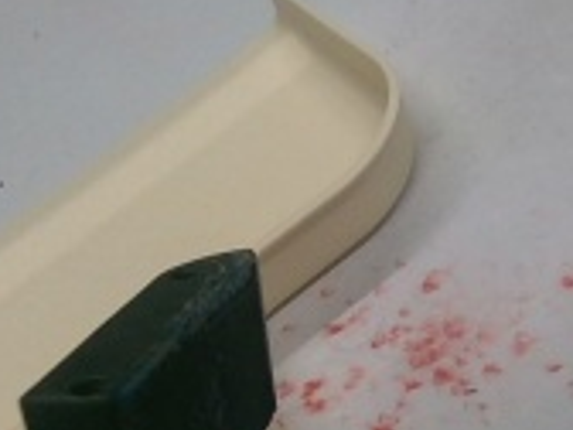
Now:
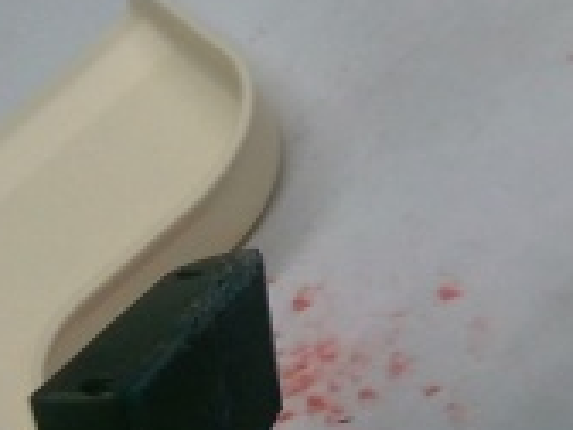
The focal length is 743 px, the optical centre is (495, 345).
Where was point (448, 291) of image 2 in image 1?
[571, 280]
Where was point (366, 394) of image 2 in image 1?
[491, 368]
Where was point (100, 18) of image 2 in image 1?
[246, 31]
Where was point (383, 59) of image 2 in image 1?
[511, 72]
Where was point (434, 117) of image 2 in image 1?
[559, 125]
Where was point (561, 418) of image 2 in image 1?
out of view
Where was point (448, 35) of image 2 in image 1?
out of view
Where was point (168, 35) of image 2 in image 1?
[313, 45]
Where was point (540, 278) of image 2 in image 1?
out of view
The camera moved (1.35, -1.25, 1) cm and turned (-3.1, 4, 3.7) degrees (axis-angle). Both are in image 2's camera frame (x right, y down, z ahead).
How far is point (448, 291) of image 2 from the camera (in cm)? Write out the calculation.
Match in image 1: (571, 280)
Lens distortion: small
With the camera's turn undone = (571, 280) rotated by (3.1, -4, -3.7) degrees = (514, 237)
Shift in x = 514 - 448 = 66 px
Pixels from centre = 514 - 495 = 19 px
Depth = (focal length * move right - pixels from centre * move ahead) / shift = (743 * 1.35 - 19 * 1) / 66 = (1003.05 - 19) / 66 = 984.05 / 66 = 14.9 cm
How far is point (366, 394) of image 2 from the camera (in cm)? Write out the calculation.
Match in image 1: (491, 368)
Lens distortion: small
With the camera's turn undone = (491, 368) rotated by (3.1, -4, -3.7) degrees = (439, 330)
Shift in x = 439 - 366 = 73 px
Pixels from centre = 439 - 495 = -56 px
Depth = (focal length * move right - pixels from centre * move ahead) / shift = (743 * 1.35 - (-56) * 1) / 73 = (1003.05 - (-56)) / 73 = 1059.05 / 73 = 14.5 cm
